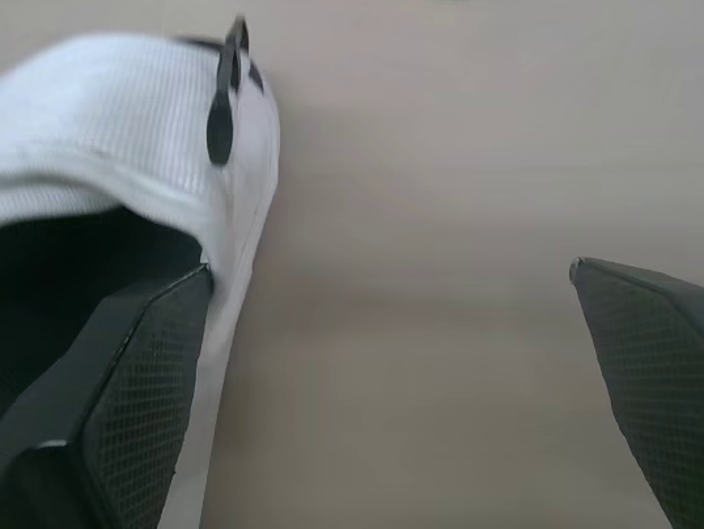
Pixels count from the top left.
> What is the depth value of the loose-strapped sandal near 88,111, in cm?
10.2 centimeters
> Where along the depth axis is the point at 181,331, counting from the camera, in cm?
8.2 centimeters
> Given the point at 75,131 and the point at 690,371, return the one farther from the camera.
the point at 75,131
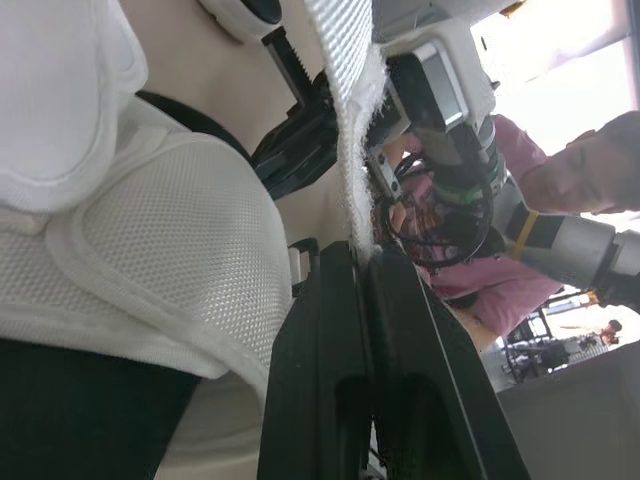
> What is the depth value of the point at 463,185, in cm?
27.3 centimeters
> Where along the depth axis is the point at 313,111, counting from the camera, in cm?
22.4 centimeters
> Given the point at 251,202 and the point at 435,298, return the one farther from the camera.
the point at 251,202
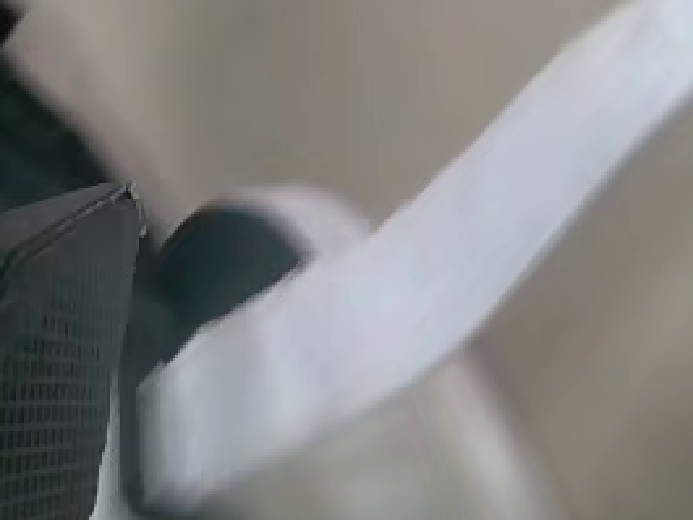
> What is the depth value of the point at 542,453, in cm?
15.2 centimeters
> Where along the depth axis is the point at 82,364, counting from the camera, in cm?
8.6 centimeters
